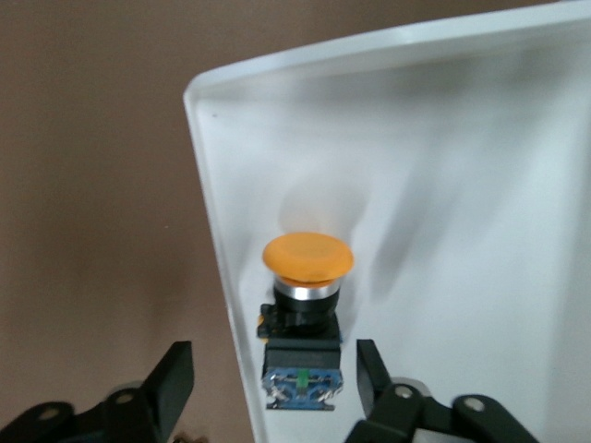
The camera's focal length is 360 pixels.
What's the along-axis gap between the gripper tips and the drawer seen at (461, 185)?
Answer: around 1.7cm
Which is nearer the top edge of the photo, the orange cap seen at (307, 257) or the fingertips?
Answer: the orange cap seen at (307, 257)
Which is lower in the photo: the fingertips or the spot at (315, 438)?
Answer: the spot at (315, 438)
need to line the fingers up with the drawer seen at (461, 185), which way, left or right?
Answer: right
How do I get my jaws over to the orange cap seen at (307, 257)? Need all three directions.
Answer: right 1.5cm / up 4.6cm / back 0.6cm
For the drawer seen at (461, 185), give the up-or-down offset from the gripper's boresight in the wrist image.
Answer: up 7.7cm
